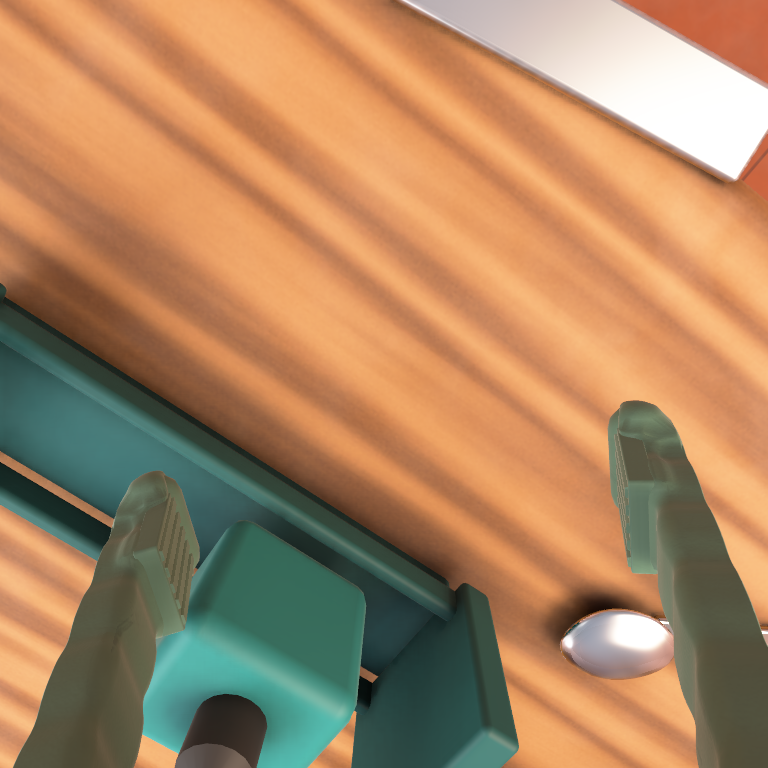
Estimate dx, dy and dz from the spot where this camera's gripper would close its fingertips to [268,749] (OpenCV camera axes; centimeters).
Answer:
(-4.2, 9.2, 1.8)

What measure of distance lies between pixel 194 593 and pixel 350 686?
6.2cm

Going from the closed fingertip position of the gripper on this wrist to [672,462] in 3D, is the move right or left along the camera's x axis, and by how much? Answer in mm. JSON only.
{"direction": "right", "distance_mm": 66}

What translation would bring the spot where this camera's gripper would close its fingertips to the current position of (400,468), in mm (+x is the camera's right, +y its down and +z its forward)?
(5, 10, 101)

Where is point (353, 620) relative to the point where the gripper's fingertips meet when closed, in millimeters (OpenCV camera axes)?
(-15, 62, 50)

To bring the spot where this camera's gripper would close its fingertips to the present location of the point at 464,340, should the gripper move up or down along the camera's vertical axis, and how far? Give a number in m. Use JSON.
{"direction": "up", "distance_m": 0.049}

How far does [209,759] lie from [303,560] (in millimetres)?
80

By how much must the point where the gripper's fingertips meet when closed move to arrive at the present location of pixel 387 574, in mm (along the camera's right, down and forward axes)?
(-2, 53, 78)

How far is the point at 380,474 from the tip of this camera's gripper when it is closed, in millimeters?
103

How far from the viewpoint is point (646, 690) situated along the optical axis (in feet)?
1.013

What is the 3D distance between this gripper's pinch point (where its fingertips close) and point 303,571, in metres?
0.080

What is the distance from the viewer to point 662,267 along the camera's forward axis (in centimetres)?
24.3

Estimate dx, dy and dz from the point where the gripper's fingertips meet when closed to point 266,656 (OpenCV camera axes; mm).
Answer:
(-41, 58, 11)

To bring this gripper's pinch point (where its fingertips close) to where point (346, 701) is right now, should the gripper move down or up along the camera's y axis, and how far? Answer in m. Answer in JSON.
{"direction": "down", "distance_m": 0.075}

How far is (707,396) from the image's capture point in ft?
0.851

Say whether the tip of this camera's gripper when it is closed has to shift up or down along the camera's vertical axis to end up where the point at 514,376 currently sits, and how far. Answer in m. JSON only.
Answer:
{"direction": "up", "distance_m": 0.034}

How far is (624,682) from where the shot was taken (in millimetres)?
308

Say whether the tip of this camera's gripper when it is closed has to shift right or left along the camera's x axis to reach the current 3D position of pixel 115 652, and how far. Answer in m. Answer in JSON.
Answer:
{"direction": "left", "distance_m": 0.054}

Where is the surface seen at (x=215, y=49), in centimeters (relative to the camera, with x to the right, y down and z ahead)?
(-6.6, -13.1, 22.5)

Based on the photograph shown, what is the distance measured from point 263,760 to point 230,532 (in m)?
0.079
